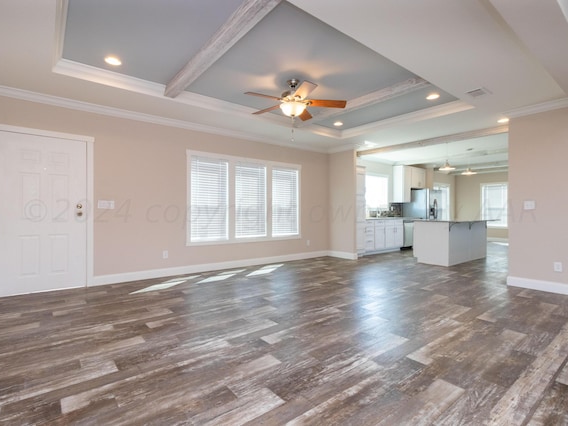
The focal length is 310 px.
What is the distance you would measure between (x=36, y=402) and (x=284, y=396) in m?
1.47

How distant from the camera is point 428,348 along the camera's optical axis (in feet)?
8.45

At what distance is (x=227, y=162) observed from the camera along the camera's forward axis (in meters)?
5.90

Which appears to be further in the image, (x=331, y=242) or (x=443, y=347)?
(x=331, y=242)

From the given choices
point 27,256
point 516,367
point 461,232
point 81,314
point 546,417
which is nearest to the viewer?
point 546,417

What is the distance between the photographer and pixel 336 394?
192 cm

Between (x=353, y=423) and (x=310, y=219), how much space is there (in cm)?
576

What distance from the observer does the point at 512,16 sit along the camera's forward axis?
86.2 inches

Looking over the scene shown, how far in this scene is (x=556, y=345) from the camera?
2659mm

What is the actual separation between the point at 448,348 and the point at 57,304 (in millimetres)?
4211

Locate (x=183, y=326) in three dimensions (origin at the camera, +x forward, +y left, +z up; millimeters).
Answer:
(3030, 991, -1116)

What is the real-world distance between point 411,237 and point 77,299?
27.4 feet

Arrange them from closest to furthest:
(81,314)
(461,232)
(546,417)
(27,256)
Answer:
1. (546,417)
2. (81,314)
3. (27,256)
4. (461,232)

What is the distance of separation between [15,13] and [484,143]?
27.2 feet

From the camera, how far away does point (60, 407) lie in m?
1.77

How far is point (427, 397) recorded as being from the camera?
1.90m

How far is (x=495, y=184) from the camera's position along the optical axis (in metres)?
11.6

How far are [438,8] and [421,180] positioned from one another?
8.57 m

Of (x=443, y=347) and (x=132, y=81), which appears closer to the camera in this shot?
(x=443, y=347)

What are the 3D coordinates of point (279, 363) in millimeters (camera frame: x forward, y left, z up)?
(2306, 36, -1122)

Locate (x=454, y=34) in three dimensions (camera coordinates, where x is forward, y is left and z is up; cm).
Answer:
(267, -146, 153)

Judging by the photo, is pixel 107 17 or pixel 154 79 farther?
pixel 154 79

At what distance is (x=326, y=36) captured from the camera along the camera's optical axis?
2932 mm
